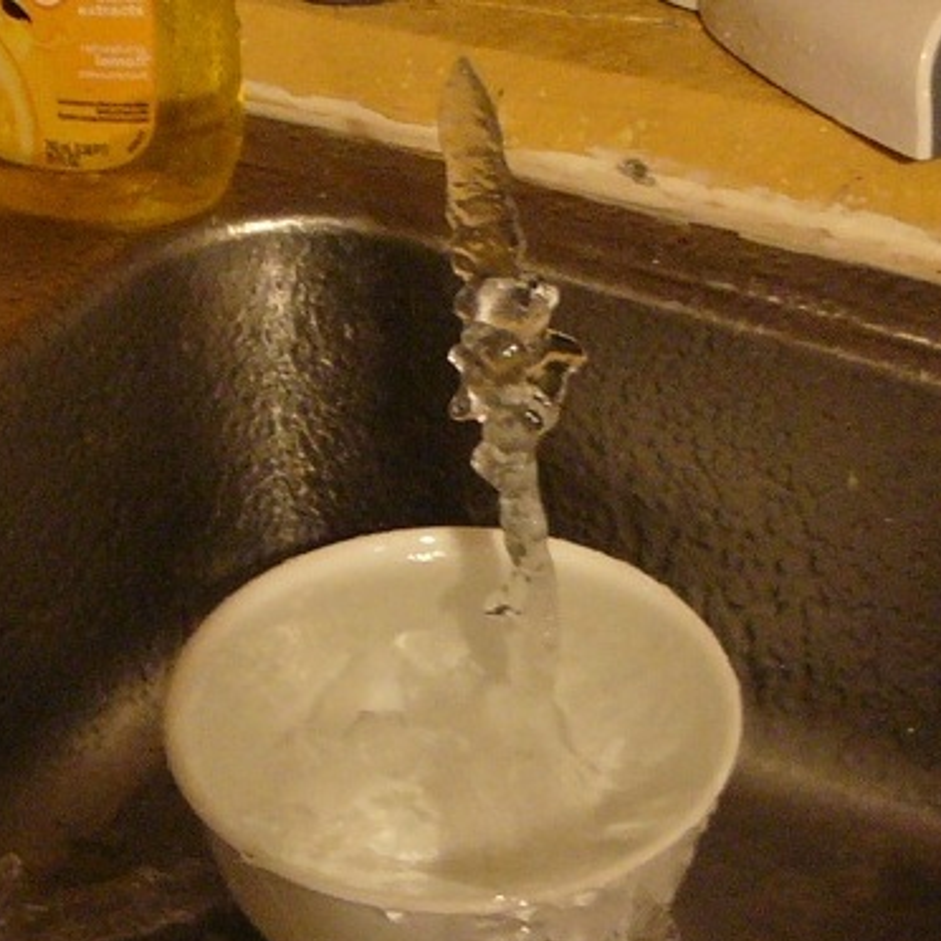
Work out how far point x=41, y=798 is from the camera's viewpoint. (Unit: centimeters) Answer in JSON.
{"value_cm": 74.7}
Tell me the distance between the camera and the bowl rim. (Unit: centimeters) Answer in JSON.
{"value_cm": 72.2}
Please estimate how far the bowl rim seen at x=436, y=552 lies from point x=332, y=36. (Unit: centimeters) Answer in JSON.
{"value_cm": 15.3}
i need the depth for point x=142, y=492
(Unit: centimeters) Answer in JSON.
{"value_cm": 75.5}
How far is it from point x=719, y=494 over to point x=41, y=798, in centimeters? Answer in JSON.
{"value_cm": 19.5}
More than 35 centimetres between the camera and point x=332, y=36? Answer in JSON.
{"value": true}
